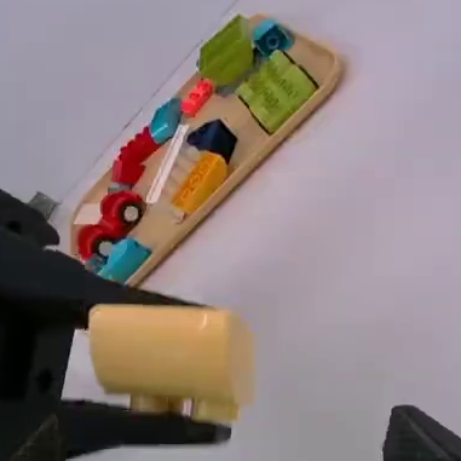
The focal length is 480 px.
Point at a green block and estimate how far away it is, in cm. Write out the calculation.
Location: (226, 55)
Edges: (204, 77), (249, 36)
Size in pixels = sqrt((249 - 204)**2 + (77 - 36)**2) = 61 px
Real size ~ 6.4 cm
Depth = focal length * real size / size in pixels = 480 * 6.4 / 61 = 50.4 cm
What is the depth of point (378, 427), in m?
0.241
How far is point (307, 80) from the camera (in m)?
0.411
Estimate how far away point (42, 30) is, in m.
0.659
